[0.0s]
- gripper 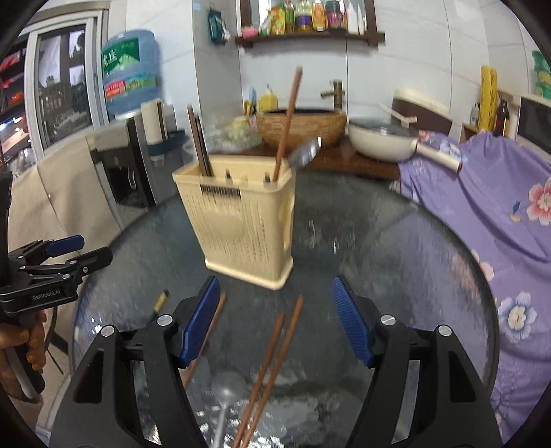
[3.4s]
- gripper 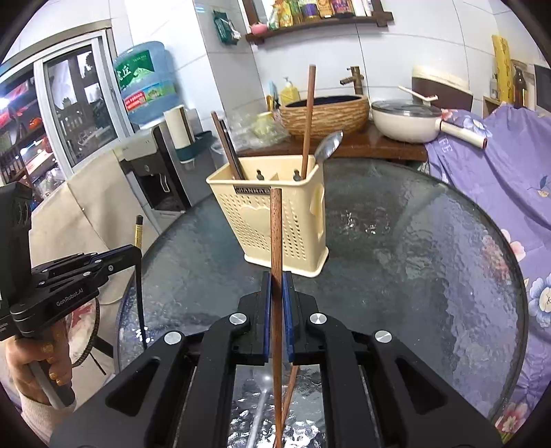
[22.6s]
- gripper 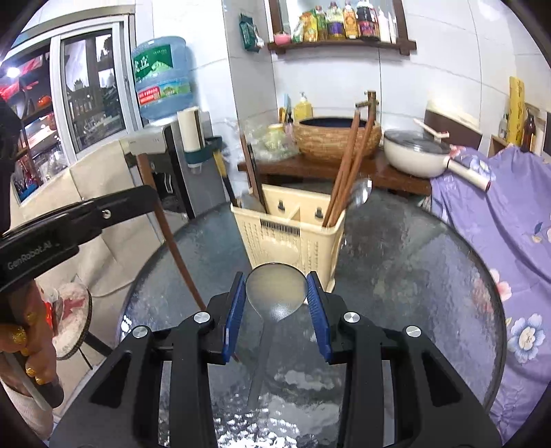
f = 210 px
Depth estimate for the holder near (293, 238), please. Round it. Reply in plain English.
It's 25 centimeters away.
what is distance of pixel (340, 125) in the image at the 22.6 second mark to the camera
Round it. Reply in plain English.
Somewhere near 95 centimeters.
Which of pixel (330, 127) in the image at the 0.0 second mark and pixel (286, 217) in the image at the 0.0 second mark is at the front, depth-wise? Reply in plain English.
Pixel (286, 217) in the image at the 0.0 second mark, by the look of it.
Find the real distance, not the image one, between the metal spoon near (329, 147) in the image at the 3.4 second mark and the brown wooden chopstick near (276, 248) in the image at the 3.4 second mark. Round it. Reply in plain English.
That's roughly 15 centimeters.
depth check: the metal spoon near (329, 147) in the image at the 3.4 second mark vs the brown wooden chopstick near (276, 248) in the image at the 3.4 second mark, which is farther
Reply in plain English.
The metal spoon lies farther out.
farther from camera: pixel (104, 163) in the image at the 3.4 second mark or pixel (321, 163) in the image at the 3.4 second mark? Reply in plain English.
That would be pixel (104, 163) in the image at the 3.4 second mark.
